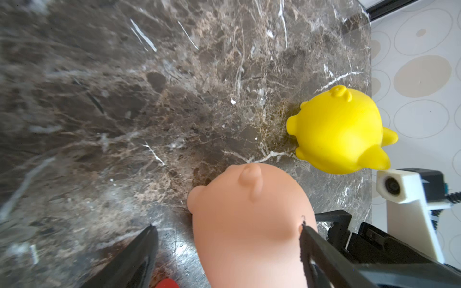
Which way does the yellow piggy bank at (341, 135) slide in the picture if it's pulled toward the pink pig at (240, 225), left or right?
left

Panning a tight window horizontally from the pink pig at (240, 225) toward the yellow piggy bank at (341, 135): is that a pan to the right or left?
right

